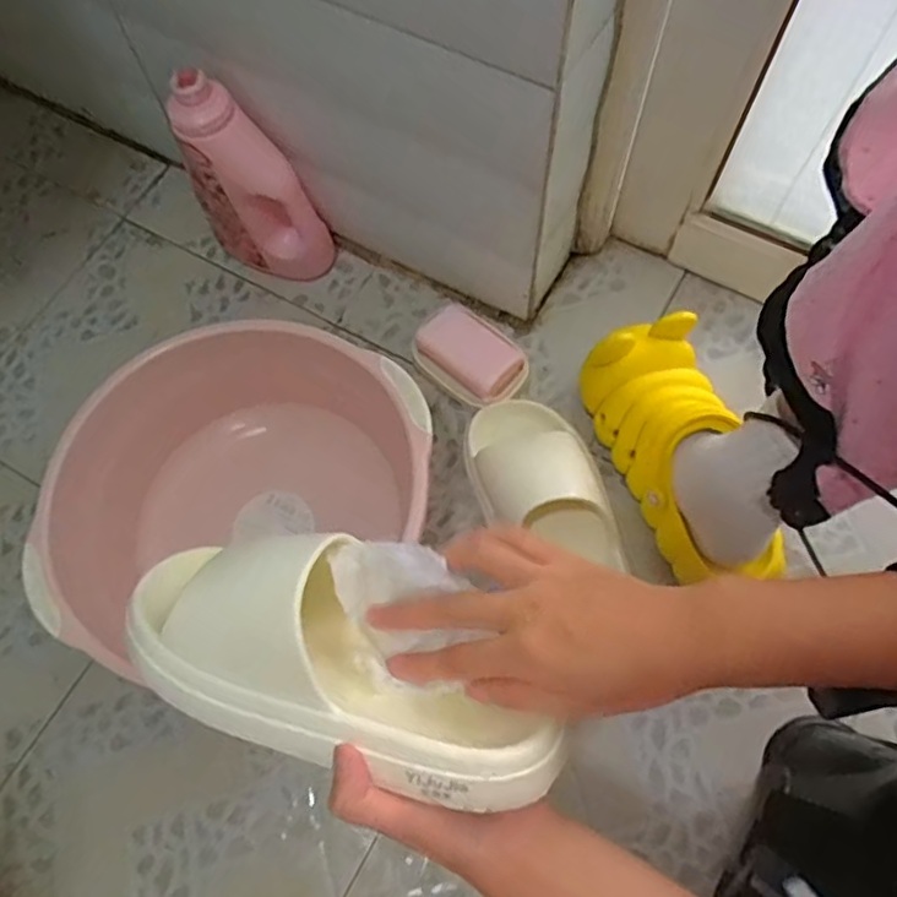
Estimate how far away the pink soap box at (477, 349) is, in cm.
70.9
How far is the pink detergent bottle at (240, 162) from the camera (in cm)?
68.5
